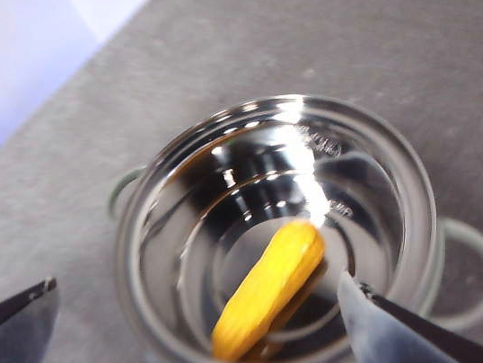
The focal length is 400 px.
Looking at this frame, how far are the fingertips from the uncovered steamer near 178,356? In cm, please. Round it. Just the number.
16
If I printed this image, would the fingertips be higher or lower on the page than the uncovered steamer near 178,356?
higher
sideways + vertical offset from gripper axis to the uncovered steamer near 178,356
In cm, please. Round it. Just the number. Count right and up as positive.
-2, -12
